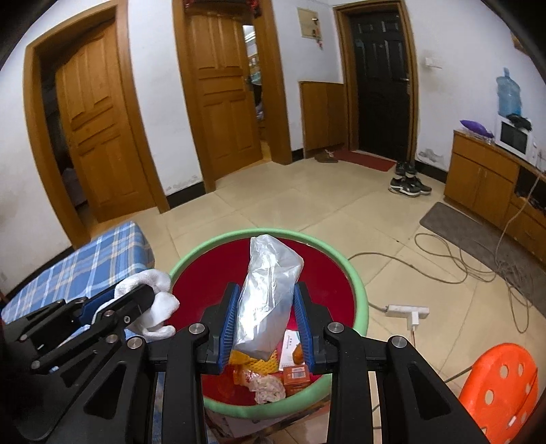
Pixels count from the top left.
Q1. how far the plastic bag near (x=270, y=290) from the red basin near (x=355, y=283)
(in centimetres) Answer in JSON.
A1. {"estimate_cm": 12.8}

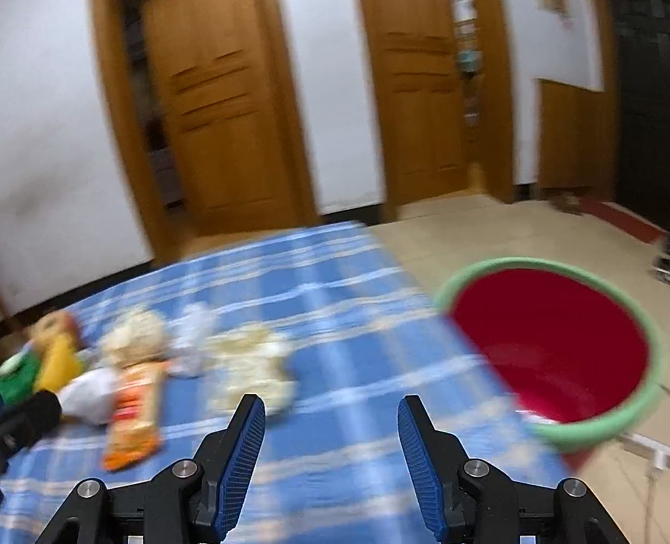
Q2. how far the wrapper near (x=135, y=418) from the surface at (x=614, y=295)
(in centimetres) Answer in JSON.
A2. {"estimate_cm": 47.3}

